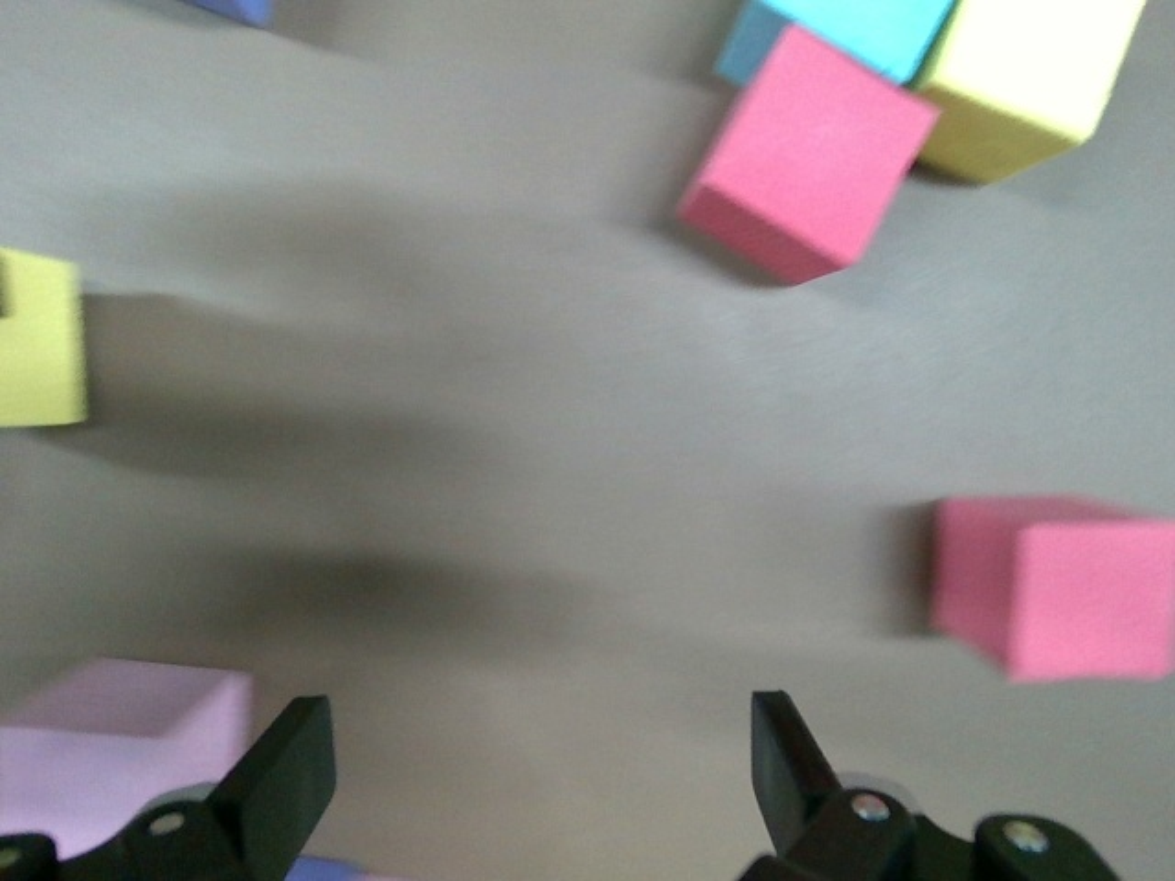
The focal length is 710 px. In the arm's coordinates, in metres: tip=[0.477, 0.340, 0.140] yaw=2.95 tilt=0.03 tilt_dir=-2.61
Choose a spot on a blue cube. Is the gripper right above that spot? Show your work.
Blue cube: at (887, 35)
Spot straight below the gripper: (556, 550)
Offset right in the picture ≈ 0.114 m
Offset up in the picture ≈ 0.186 m
Picture right, in the arm's axes = (cos(yaw), sin(yaw)) = (cos(2.95), sin(2.95)) = (-0.982, 0.190)
Picture up, in the arm's axes = (-sin(yaw), cos(yaw)) = (-0.190, -0.982)
Move = offset right · picture right + offset up · picture up = 0.114 · (-0.982, 0.190) + 0.186 · (-0.190, -0.982) = (-0.147, -0.161) m
Target = tip + move = (0.477, 0.340) + (-0.147, -0.161) = (0.330, 0.179) m
Distance to move = √((-0.147)² + (-0.161)²) = 0.218 m
Lined up (within 0.02 m)? 0.218 ≥ 0.02, so no
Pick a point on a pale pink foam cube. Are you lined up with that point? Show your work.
Pale pink foam cube: at (123, 733)
Spot straight below the gripper: (556, 550)
Offset right in the picture ≈ -0.151 m
Offset up in the picture ≈ -0.047 m
Picture right, in the arm's axes = (cos(yaw), sin(yaw)) = (cos(2.95), sin(2.95)) = (-0.982, 0.190)
Picture up, in the arm's axes = (-sin(yaw), cos(yaw)) = (-0.190, -0.982)
Move = offset right · picture right + offset up · picture up = -0.151 · (-0.982, 0.190) + (-0.047) · (-0.190, -0.982) = (0.157, 0.017) m
Target = tip + move = (0.477, 0.340) + (0.157, 0.017) = (0.634, 0.357) m
Distance to move = √(0.157² + 0.017²) = 0.158 m
Lined up (within 0.02 m)? 0.158 ≥ 0.02, so no
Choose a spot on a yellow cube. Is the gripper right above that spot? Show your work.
Yellow cube: at (1018, 72)
Spot straight below the gripper: (556, 550)
Offset right in the picture ≈ 0.160 m
Offset up in the picture ≈ 0.176 m
Picture right, in the arm's axes = (cos(yaw), sin(yaw)) = (cos(2.95), sin(2.95)) = (-0.982, 0.190)
Picture up, in the arm's axes = (-sin(yaw), cos(yaw)) = (-0.190, -0.982)
Move = offset right · picture right + offset up · picture up = 0.160 · (-0.982, 0.190) + 0.176 · (-0.190, -0.982) = (-0.191, -0.142) m
Target = tip + move = (0.477, 0.340) + (-0.191, -0.142) = (0.286, 0.198) m
Distance to move = √((-0.191)² + (-0.142)²) = 0.238 m
Lined up (within 0.02 m)? 0.238 ≥ 0.02, so no
